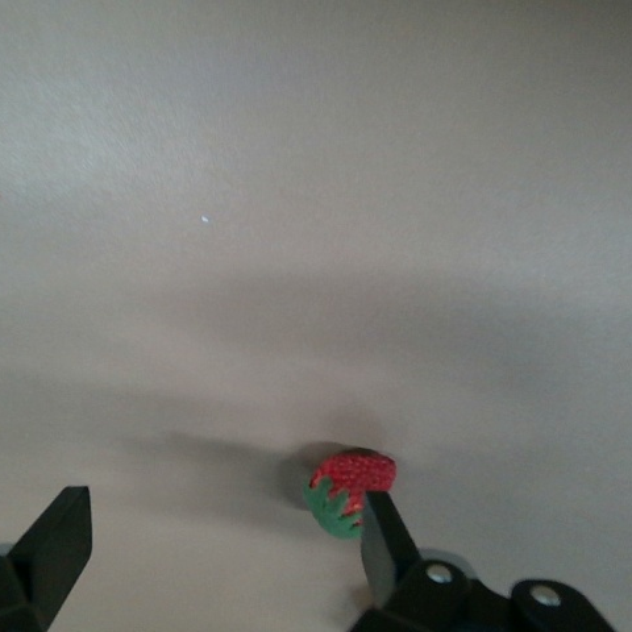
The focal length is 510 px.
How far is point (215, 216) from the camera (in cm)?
20.1
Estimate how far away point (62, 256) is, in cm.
20.6
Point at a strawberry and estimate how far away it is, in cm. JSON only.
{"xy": [353, 473], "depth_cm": 20.2}
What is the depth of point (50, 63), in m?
0.19
